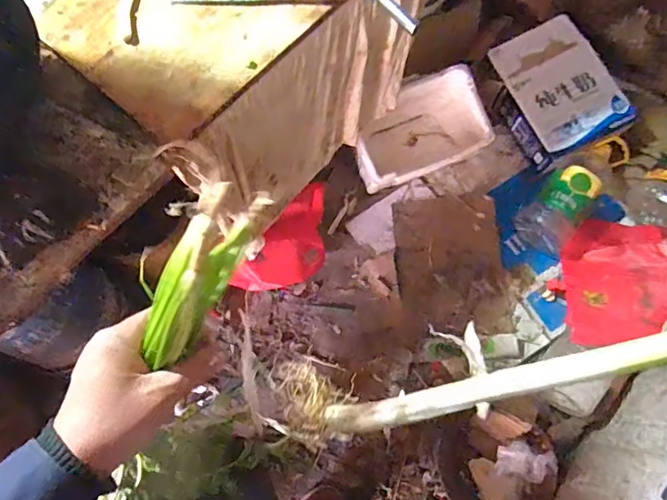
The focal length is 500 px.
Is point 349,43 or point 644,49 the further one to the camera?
point 644,49

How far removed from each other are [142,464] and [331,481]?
1002 mm

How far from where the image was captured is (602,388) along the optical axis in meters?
1.284

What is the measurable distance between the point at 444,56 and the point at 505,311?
2.505 ft

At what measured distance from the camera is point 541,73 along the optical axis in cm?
152.1

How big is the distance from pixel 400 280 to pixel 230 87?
0.868 metres

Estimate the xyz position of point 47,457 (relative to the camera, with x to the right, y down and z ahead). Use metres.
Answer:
(-0.195, 0.142, 0.315)

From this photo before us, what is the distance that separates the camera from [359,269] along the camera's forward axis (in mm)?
1519

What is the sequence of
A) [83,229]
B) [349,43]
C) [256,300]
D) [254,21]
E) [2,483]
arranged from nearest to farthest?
1. [2,483]
2. [83,229]
3. [254,21]
4. [349,43]
5. [256,300]

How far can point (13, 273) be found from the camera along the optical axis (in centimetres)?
64.5

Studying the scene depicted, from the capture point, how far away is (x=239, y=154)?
91.6 cm

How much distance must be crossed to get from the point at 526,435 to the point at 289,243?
808 millimetres

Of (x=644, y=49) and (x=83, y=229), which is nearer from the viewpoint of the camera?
(x=83, y=229)

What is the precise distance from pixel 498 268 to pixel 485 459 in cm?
52.1

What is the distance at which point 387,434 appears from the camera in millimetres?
1349

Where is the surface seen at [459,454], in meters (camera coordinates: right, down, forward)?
(0.338, 0.554, 1.347)

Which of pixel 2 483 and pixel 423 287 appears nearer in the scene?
pixel 2 483

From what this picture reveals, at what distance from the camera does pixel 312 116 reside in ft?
3.497

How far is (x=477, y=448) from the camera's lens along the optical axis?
1.340m

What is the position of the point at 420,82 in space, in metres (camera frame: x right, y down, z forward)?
(0.252, -0.492, 1.541)

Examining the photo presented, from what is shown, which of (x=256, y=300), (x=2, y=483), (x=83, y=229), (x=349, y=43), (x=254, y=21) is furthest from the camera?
(x=256, y=300)

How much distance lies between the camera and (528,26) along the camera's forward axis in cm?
155.6

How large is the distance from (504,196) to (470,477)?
0.815 metres
